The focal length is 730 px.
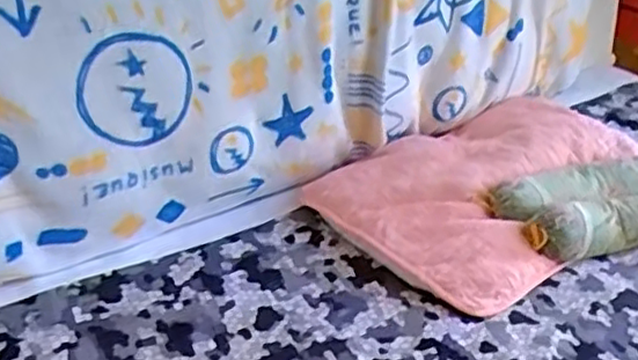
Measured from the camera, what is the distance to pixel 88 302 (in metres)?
0.997

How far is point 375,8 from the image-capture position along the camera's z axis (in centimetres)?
123.6

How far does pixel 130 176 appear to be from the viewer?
41.54 inches

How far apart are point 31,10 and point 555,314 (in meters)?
0.809

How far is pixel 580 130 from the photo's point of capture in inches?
55.90

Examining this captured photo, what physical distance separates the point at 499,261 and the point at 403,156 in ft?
0.938

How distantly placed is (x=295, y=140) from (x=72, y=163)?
1.245 ft

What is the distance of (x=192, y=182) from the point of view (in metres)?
1.135

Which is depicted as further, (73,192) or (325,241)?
(325,241)

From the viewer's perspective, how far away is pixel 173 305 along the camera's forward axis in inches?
39.64

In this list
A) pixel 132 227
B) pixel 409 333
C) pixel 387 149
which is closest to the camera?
pixel 409 333

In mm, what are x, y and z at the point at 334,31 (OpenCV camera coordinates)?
(25, -241, 1186)

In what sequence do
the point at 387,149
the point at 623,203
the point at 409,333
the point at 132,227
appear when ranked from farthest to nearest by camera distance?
the point at 387,149, the point at 623,203, the point at 132,227, the point at 409,333

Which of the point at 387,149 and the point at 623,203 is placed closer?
the point at 623,203

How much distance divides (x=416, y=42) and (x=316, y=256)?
45.5cm

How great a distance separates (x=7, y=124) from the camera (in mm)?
928

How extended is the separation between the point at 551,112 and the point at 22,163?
103.0 cm

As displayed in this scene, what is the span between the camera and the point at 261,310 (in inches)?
40.21

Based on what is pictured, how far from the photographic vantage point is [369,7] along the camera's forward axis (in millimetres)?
1228

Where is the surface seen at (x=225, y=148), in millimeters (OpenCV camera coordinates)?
(-147, -49, 1141)

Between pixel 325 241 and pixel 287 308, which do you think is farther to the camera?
pixel 325 241

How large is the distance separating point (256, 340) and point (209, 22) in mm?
455

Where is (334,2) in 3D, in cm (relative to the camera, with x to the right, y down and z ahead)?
(2.4, -28.3, 116.6)
